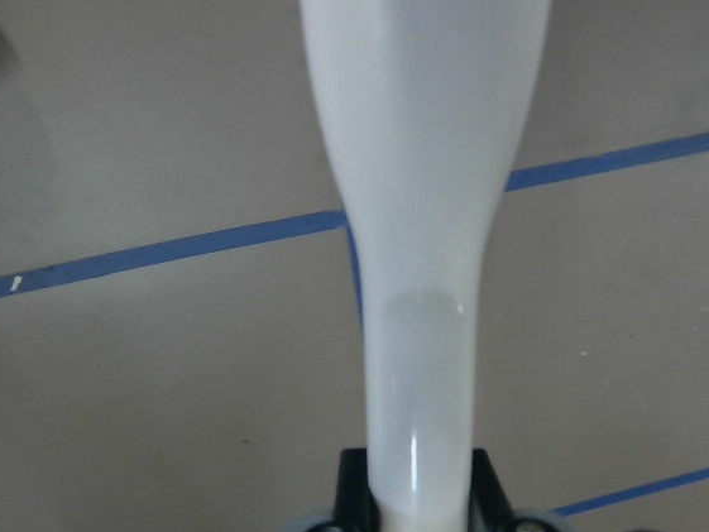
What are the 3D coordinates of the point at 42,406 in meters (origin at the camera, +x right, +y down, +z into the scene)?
(-0.157, 0.071, 0.298)

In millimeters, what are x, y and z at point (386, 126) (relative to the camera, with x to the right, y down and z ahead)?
(6, -26, 109)

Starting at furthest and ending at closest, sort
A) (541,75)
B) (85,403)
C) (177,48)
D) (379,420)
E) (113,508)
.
1. (113,508)
2. (85,403)
3. (541,75)
4. (177,48)
5. (379,420)

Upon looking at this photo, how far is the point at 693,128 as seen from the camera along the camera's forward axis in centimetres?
29.3

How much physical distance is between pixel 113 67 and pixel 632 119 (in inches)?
9.39

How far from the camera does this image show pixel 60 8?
0.230 m

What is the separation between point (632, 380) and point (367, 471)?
0.884ft

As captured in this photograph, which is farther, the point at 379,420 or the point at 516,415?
the point at 516,415

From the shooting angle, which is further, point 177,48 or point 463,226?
point 177,48

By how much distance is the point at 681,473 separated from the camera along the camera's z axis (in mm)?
397

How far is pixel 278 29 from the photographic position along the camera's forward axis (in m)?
0.245

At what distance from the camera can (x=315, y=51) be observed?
0.387 ft

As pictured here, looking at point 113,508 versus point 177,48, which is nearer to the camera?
point 177,48

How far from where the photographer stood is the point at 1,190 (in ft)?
0.831

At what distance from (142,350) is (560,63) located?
0.243 metres

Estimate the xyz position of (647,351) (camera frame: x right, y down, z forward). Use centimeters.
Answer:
(17.6, 5.2, 34.8)

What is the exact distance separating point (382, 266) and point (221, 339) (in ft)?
0.643

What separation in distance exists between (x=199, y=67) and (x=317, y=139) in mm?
58

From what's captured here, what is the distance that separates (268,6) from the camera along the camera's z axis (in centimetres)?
24.1

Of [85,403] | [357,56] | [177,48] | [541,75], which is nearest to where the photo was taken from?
[357,56]

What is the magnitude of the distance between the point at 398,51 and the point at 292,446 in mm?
274

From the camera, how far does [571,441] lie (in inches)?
14.47

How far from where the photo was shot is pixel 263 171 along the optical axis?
0.267 metres
